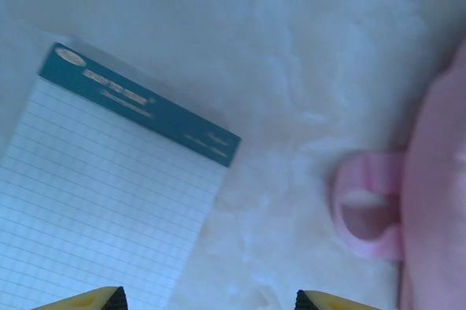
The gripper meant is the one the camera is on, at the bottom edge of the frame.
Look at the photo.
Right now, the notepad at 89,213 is 3.3 inches from the gripper tips.
